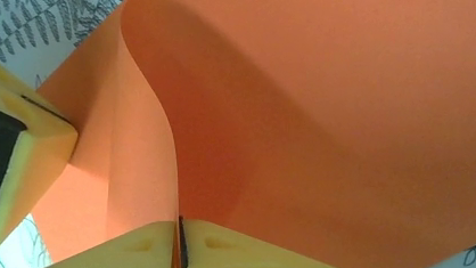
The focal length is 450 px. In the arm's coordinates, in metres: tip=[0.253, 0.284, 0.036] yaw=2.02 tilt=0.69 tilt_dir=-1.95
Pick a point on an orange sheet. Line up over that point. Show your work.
Orange sheet: at (314, 76)
Spot straight below the gripper: (223, 212)
Offset right in the image ≈ 0.024 m
Offset up in the image ≈ 0.034 m
Image right, in the arm's axes = (cos(yaw), sin(yaw)) = (cos(2.02), sin(2.02)) = (-0.434, 0.901)
Image up, in the arm's axes = (-sin(yaw), cos(yaw)) = (-0.901, -0.434)
Move = offset right * image right + offset up * image up = 0.024 * (-0.434, 0.901) + 0.034 * (-0.901, -0.434) = (-0.041, 0.007) m
Target = tip + move = (0.253, 0.284) + (-0.041, 0.007) = (0.212, 0.291) m
Length of the move = sqrt((-0.041)^2 + 0.007^2) = 0.042 m
Lined up before the move (within 0.02 m)? 0.042 >= 0.02, so no
